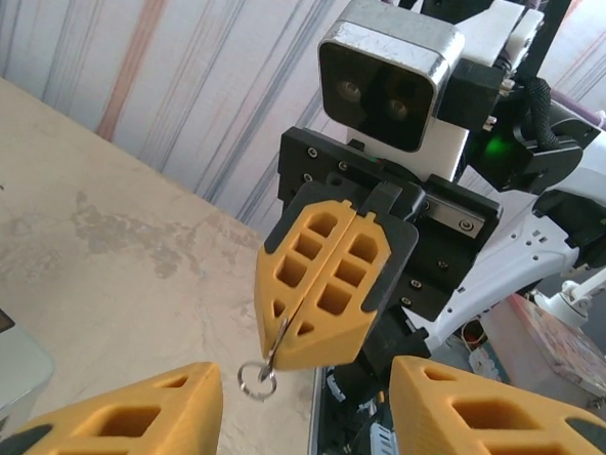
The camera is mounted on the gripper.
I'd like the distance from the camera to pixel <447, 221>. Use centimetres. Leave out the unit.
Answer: 17.5
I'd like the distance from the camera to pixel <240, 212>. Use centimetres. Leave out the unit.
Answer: 78.1
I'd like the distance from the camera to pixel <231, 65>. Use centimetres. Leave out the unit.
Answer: 65.8
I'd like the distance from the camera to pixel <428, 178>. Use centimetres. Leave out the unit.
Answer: 17.6
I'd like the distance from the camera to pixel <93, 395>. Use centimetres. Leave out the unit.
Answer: 35.4
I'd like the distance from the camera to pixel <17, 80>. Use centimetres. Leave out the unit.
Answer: 69.6
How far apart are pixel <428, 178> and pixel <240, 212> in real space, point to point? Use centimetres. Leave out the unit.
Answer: 63.1
